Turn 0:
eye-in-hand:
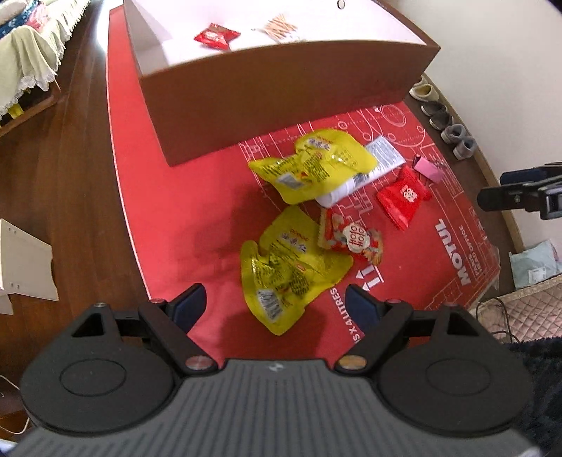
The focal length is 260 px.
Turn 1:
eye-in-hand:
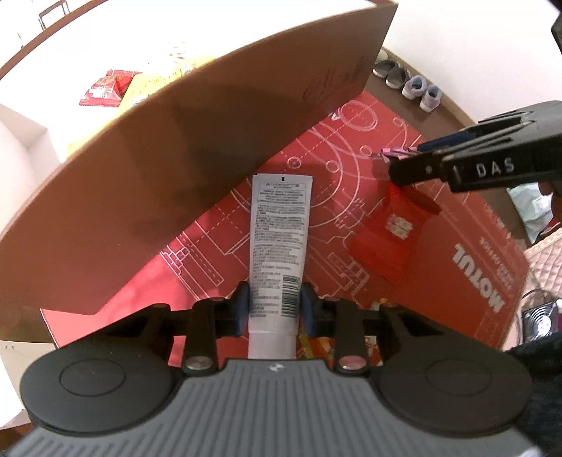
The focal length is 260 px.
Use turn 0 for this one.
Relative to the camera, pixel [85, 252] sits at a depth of 793mm.
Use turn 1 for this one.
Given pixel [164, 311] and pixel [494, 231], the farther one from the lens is pixel [494, 231].
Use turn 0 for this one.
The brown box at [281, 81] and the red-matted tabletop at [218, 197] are 121mm apart.
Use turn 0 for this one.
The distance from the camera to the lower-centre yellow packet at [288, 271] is 209mm.
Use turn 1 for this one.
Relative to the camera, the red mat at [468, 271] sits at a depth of 190mm.
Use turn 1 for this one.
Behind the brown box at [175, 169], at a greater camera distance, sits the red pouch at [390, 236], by 69mm.
